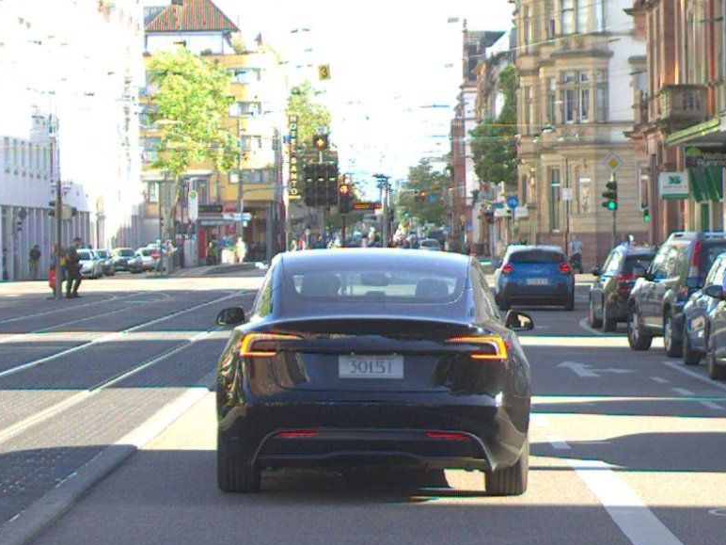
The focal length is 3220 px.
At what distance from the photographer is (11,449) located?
21.7 m

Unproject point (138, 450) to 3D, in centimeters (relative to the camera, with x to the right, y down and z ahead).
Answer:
(-150, 117, 2150)

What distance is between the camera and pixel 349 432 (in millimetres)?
17526

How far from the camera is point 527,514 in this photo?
1749 cm

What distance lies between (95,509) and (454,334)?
2.25 metres

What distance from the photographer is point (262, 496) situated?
18.2 m

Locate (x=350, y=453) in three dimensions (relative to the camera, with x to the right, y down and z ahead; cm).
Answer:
(-7, 99, 1779)

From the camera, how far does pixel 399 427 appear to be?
1777 centimetres

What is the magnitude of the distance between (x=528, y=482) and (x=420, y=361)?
3.78 ft

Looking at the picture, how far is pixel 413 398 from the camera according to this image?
58.2 ft

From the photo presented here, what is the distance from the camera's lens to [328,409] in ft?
58.2

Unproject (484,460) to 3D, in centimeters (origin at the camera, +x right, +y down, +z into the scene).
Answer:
(68, 104, 1790)

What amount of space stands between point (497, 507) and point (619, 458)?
4.03m

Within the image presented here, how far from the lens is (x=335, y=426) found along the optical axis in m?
17.8

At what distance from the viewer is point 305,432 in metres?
17.8
